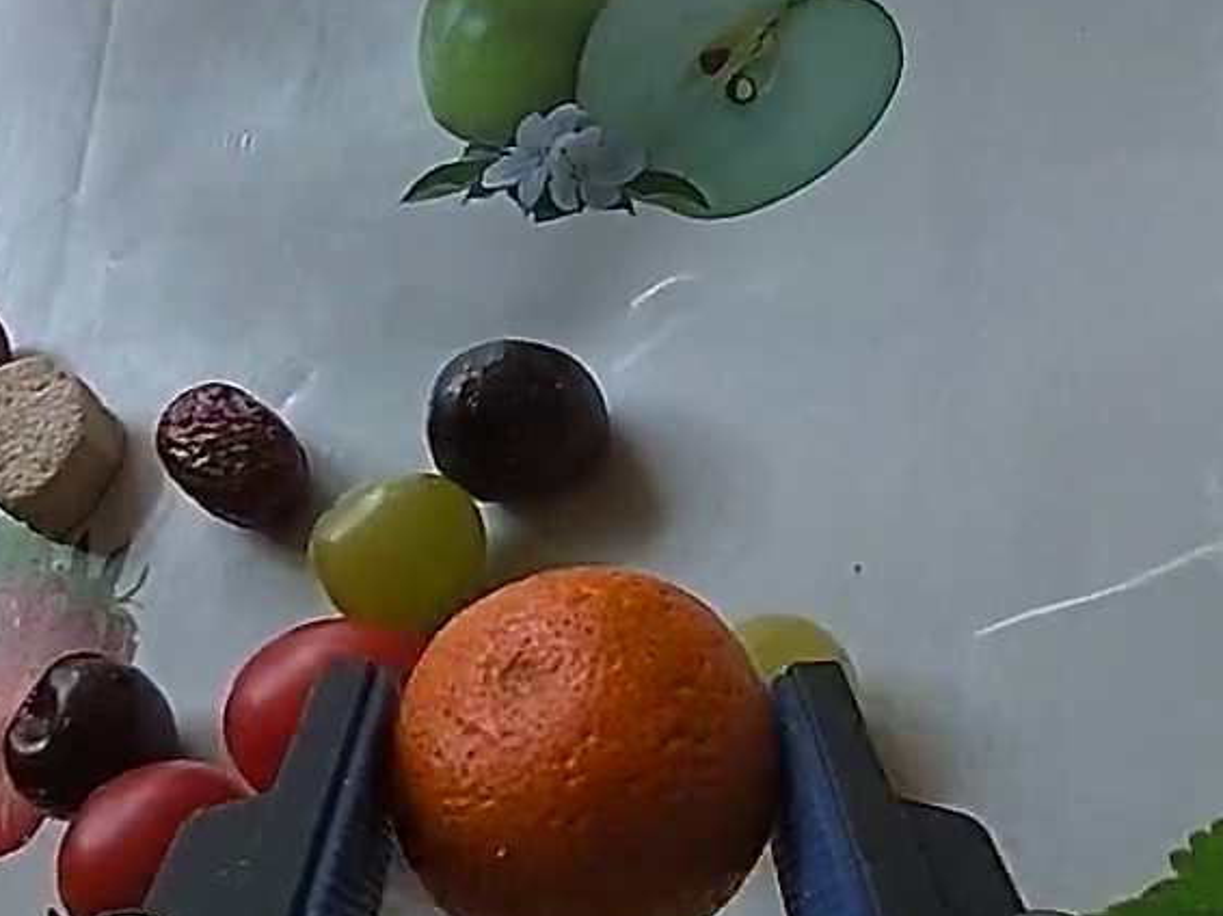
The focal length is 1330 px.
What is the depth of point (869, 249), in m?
0.21
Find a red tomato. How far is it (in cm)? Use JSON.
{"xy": [124, 832], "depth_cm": 17.3}
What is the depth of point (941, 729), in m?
0.17
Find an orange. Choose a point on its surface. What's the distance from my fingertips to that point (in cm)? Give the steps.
Where the fingertips would meet: pixel (584, 721), depth ≈ 12.9 cm
Orange: pixel (580, 735), depth ≈ 10.5 cm
Ahead = object depth − fingertip depth = 10.5 − 12.9 = -2.4 cm
Right of the fingertips ≈ -0.1 cm
Down from the fingertips ≈ -0.6 cm
Straight-line distance = √(ahead² + right² + down²) = √((-2.4)² + (-0.1)² + (-0.6)²) = 2.5 cm
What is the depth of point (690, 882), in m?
0.10
